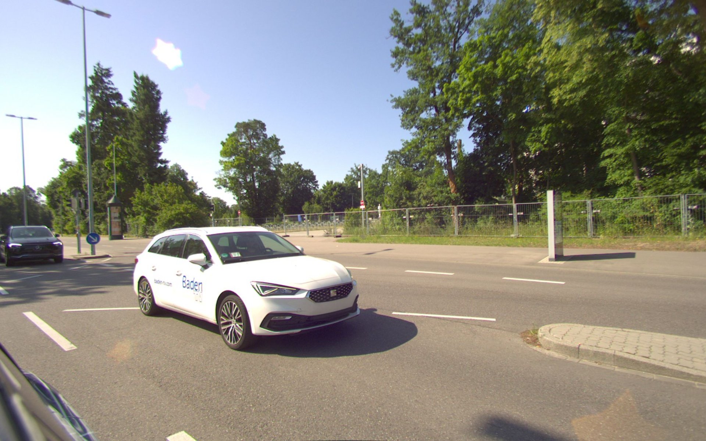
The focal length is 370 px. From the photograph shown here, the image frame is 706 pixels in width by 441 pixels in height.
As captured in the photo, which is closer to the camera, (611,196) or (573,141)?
(611,196)

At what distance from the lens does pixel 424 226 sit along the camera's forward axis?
984 inches

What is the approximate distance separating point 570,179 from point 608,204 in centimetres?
404

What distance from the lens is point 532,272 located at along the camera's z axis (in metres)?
10.5

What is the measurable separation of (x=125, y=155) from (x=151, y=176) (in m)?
7.41

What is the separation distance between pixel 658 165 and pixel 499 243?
28.8ft

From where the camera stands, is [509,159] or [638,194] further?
[509,159]

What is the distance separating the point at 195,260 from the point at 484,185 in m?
24.3

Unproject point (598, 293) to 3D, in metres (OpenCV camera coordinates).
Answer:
(5.06, 1.45, 7.39)

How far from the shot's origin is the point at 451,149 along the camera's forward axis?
26.0 m

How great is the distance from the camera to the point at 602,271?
35.6 ft

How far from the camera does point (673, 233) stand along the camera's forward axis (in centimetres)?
1633

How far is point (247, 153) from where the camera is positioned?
230 feet

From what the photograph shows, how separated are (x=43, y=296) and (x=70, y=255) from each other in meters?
15.9

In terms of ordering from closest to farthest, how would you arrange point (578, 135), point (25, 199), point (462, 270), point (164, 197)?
point (462, 270), point (578, 135), point (25, 199), point (164, 197)

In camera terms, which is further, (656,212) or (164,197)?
(164,197)

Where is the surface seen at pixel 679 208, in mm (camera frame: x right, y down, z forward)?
(15478, -469, 17105)

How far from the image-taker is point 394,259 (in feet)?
49.8

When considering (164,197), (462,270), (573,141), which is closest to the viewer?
(462,270)

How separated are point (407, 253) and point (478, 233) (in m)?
7.22

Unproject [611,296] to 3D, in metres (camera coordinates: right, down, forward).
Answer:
(5.16, 1.46, 7.17)

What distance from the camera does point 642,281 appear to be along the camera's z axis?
878 cm

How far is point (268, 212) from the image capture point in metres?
73.5
